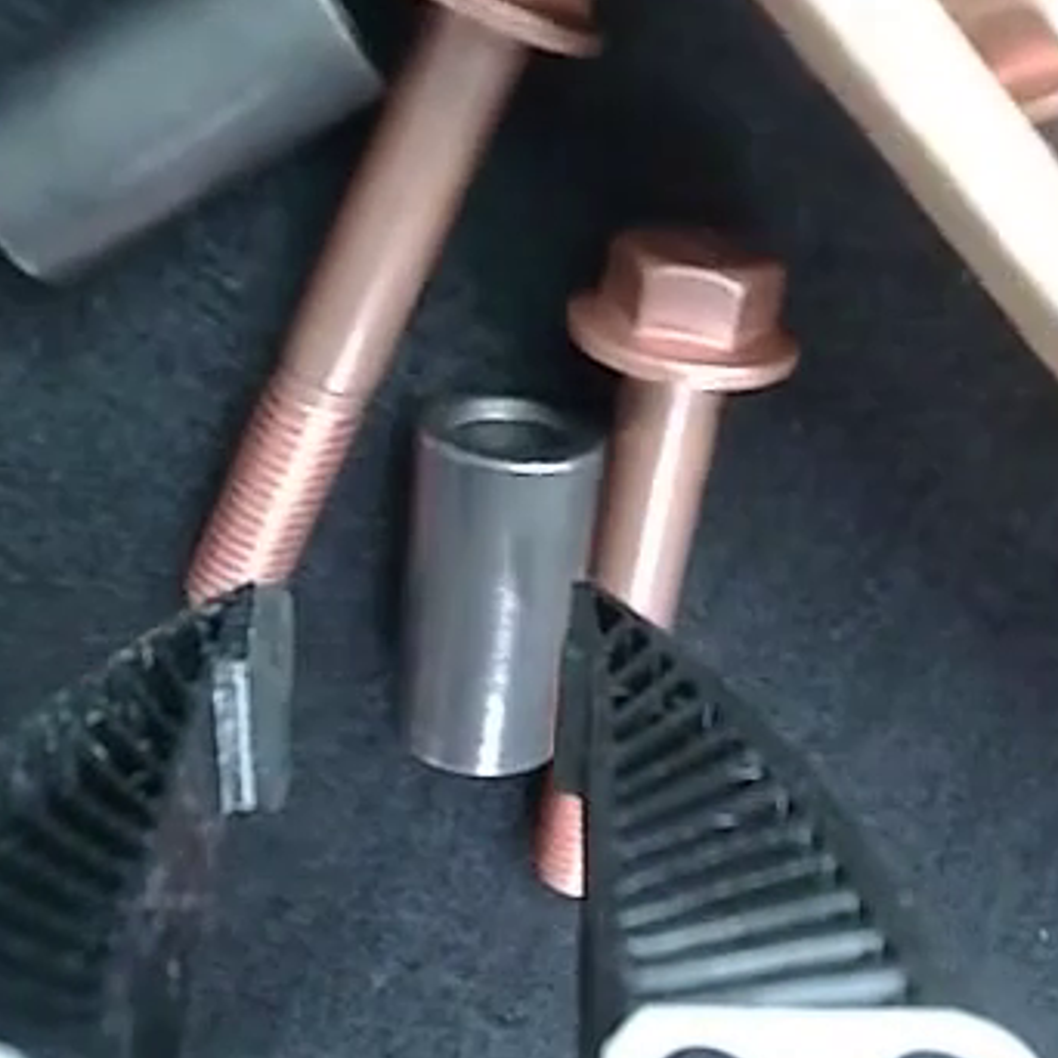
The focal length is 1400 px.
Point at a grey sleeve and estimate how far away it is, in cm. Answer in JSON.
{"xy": [496, 586], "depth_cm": 14.7}
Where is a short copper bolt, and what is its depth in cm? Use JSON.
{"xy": [666, 447], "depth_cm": 14.7}
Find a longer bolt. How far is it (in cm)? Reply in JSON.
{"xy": [388, 258], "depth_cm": 13.9}
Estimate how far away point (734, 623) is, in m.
0.159
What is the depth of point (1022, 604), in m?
0.157
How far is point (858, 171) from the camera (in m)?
0.141
